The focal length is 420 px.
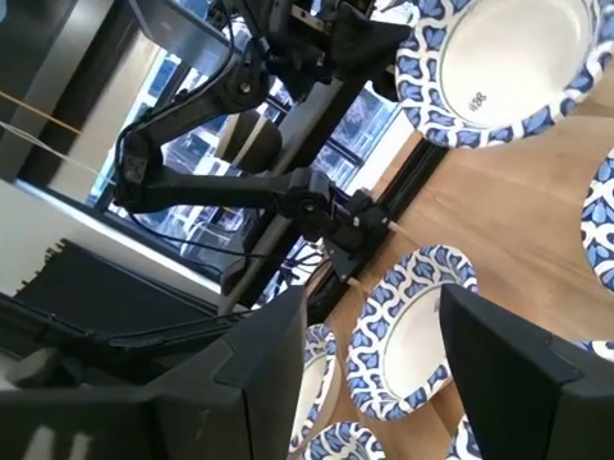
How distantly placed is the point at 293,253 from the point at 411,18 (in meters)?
0.692

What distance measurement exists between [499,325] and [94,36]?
365.4 cm

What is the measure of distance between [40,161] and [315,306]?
331.5cm

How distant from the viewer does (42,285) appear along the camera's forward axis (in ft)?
10.501

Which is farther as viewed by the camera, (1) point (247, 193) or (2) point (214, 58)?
(2) point (214, 58)

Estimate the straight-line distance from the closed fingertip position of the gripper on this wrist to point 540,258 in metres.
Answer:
0.305

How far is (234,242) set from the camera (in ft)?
4.333

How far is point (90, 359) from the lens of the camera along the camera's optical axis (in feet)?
2.077

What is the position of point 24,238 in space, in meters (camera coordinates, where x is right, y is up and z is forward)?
(-2.104, -0.063, 3.253)

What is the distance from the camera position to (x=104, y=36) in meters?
3.080

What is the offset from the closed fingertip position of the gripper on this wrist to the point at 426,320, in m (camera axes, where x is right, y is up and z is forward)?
(0.111, -0.079, 0.332)

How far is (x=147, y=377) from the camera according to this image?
65.8 centimetres

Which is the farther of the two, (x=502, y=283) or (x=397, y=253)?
(x=397, y=253)

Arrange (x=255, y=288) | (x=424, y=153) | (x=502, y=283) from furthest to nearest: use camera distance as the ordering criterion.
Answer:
(x=255, y=288)
(x=424, y=153)
(x=502, y=283)

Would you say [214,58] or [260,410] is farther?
[214,58]

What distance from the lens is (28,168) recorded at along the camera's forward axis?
3.230 m

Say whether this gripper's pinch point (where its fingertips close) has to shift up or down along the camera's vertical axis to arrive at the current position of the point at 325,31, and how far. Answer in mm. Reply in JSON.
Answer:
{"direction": "up", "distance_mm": 229}

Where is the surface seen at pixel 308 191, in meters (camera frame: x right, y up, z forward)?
(0.004, 0.056, 0.598)

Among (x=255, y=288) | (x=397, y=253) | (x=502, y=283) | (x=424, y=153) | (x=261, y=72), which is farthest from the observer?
(x=255, y=288)

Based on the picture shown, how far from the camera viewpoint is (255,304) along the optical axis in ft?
3.448

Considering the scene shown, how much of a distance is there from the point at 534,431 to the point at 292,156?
0.924m

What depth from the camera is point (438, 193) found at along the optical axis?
56.5cm

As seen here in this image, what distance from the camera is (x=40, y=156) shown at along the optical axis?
3.223 m

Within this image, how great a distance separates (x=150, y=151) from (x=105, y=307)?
3059 mm

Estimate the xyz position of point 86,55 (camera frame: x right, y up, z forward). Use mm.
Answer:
(-1583, 1259, 3096)

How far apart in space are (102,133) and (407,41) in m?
3.356

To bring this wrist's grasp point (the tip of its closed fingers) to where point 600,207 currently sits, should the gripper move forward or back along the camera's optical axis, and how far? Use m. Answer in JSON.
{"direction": "forward", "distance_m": 0.157}
